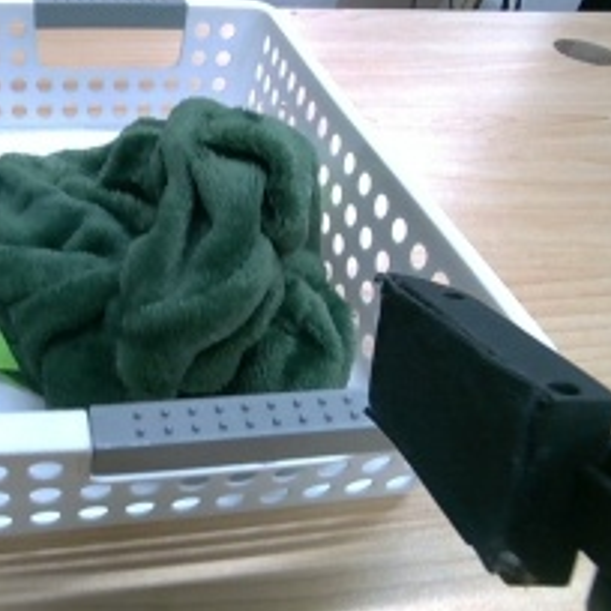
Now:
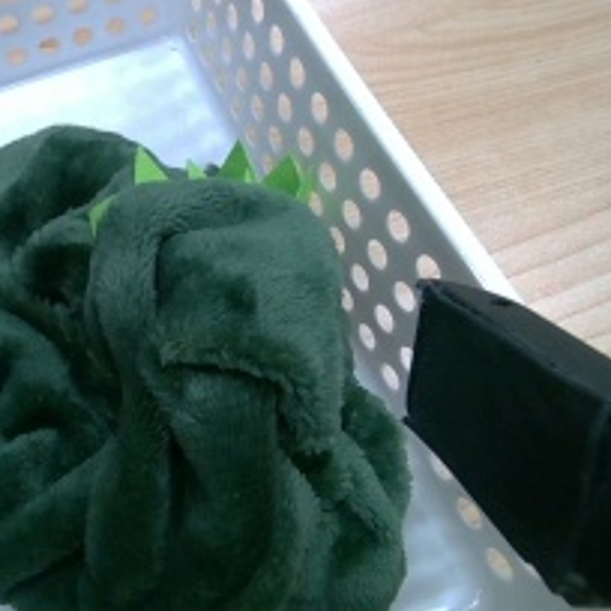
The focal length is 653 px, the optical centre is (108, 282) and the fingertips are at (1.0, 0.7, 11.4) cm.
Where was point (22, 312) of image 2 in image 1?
[98, 200]
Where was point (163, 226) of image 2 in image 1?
[210, 111]
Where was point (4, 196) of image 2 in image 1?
[97, 149]
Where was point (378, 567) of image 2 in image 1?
[322, 370]
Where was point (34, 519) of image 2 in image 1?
[82, 278]
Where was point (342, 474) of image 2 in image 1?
[305, 299]
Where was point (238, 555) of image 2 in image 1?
[226, 256]
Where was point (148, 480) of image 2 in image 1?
[175, 216]
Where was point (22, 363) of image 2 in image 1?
[90, 219]
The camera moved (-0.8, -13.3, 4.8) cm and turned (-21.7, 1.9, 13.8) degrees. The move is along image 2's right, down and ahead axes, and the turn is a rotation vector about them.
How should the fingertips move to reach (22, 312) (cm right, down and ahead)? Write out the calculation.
Match in image 1: (98, 200)
Lens distortion: small
Without the rotation = (98, 200) rotated by (21.7, -1.9, -13.8) degrees = (19, -67)
Disparity in y = -67 - 312 = -379 px
Pixels from centre = -67 - 282 = -349 px
Depth = (focal length * move down - pixels from centre * move ahead) / disparity = (653 * (-13.3) - (-349) * 4.8) / (-379) = (-8684.9 - (-1675.2)) / (-379) = -7009.7 / (-379) = 18.5 cm
Right of the camera = (x - centre x) * depth / focal length = (22 - 108) * 18.5 / 653 = -2.4 cm
Down from the camera = (y - centre y) * depth / focal length = (312 - 282) * 18.5 / 653 = 0.8 cm
From the fingertips = (right, down, depth) - fingertips = (-2.4, 0.8, 18.5) - (1.0, 0.7, 11.4) = (-3.4, 0.1, 7.1) cm
Between the fingers? no
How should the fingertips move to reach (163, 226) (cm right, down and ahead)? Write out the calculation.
Match in image 1: (210, 111)
Lens distortion: small
Without the rotation = (210, 111) rotated by (21.7, -1.9, -13.8) degrees = (120, -218)
Disparity in y = -218 - 226 = -444 px
Pixels from centre = -218 - 282 = -500 px
Depth = (focal length * move down - pixels from centre * move ahead) / disparity = (653 * (-13.3) - (-500) * 4.8) / (-444) = (-8684.9 - (-2400)) / (-444) = -6284.9 / (-444) = 14.2 cm
Right of the camera = (x - centre x) * depth / focal length = (163 - 108) * 14.2 / 653 = 1.2 cm
Down from the camera = (y - centre y) * depth / focal length = (226 - 282) * 14.2 / 653 = -1.2 cm
From the fingertips = (right, down, depth) - fingertips = (1.2, -1.2, 14.2) - (1.0, 0.7, 11.4) = (0.2, -1.9, 2.8) cm
Between the fingers? no
